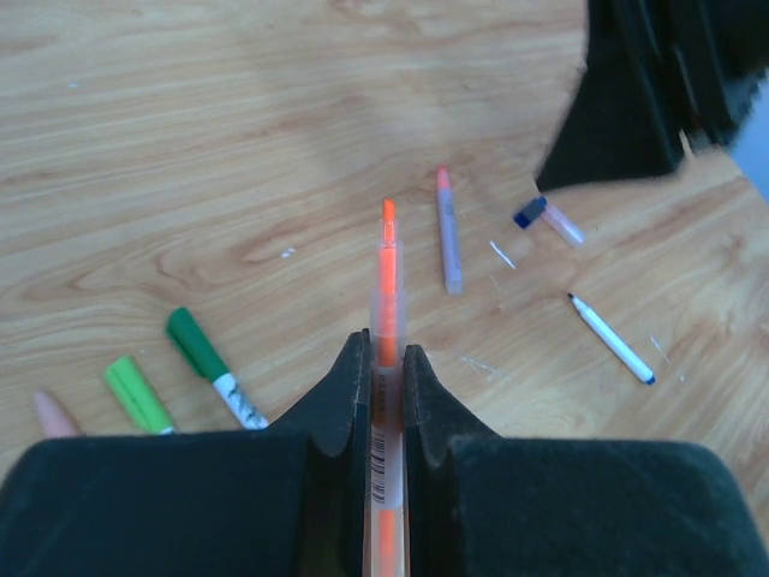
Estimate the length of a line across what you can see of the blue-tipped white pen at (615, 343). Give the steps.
Actual size ≈ 8.6 cm
Edges: (568, 295), (653, 382)
Apparent size = √((653 - 568)² + (382 - 295)²) = 122 px
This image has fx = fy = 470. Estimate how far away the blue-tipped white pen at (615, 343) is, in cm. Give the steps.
Distance from the camera = focal length · actual size / apparent size = 470 · 8.6 / 122 = 33.1 cm
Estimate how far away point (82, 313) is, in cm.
23.1
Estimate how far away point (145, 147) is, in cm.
27.9
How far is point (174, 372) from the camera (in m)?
0.235
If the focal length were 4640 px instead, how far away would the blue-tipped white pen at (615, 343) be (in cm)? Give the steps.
Distance from the camera = focal length · actual size / apparent size = 4640 · 8.6 / 122 = 327.1 cm
